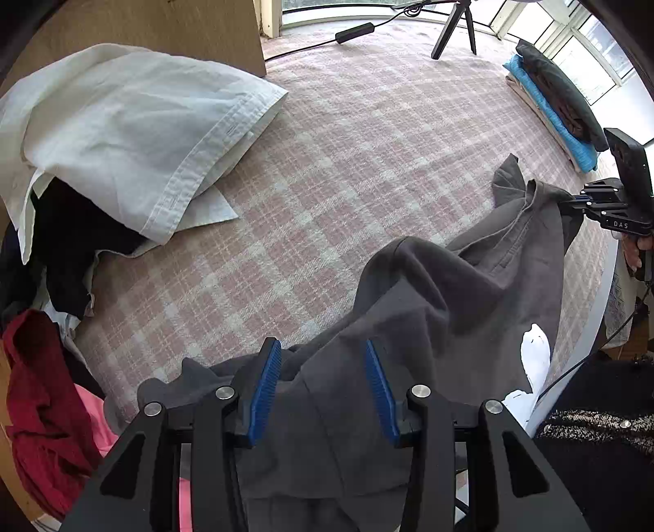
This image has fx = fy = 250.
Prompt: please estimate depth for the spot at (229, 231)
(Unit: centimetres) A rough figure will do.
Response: 20 cm

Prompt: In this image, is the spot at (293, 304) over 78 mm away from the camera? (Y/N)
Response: Y

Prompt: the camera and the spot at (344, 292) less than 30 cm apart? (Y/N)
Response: Y

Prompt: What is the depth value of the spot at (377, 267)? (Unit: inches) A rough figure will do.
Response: 7 in

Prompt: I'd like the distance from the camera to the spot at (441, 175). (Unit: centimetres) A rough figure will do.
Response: 23 cm

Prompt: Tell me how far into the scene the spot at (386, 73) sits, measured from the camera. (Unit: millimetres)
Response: 251 mm

